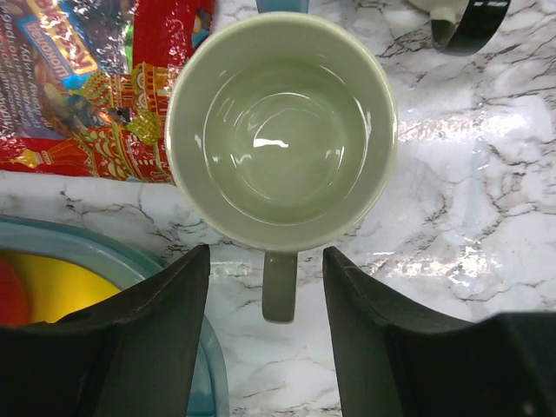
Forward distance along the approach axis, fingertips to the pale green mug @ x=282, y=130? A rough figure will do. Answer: Still 9 centimetres.
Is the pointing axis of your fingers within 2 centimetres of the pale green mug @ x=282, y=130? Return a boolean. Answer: true
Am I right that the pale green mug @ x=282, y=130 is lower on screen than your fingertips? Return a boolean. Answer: False.
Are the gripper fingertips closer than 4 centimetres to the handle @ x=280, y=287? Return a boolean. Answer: true
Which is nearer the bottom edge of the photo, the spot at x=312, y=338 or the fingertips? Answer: The spot at x=312, y=338 is nearer the bottom of the photo than the fingertips.
